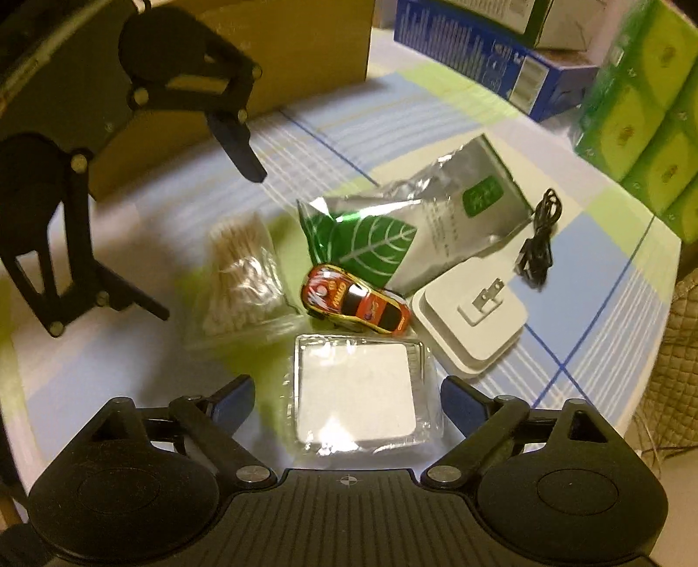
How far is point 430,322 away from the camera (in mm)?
188

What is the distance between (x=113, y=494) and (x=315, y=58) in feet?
1.217

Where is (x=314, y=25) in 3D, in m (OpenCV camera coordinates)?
(-0.033, -0.270, 0.234)

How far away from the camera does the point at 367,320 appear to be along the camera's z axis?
17.5 centimetres

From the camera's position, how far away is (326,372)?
0.421ft

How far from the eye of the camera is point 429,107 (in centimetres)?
31.6

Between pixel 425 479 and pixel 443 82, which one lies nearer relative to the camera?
pixel 425 479

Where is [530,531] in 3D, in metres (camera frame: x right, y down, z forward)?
(0.030, 0.038, 0.037)

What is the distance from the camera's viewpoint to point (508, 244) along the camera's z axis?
23.7 cm

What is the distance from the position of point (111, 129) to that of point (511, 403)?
17.9 cm

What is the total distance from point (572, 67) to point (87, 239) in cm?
52.0

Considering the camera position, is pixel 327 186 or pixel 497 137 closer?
pixel 327 186

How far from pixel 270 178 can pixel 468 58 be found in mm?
343

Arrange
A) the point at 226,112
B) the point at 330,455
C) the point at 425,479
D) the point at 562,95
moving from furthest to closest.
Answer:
the point at 562,95, the point at 226,112, the point at 330,455, the point at 425,479

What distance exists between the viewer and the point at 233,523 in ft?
0.140

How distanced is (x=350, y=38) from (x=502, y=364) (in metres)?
0.349

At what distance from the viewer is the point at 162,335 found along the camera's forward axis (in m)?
0.189

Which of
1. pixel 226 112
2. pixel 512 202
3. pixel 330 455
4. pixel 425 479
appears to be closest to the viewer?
pixel 425 479

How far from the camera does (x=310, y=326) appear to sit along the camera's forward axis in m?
0.196

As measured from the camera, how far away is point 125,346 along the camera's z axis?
0.182 m

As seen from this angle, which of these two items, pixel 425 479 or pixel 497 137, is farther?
pixel 497 137

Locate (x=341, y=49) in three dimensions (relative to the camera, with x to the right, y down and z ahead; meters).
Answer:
(-0.006, -0.274, 0.278)

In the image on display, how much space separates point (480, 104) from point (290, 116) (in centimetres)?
23.4
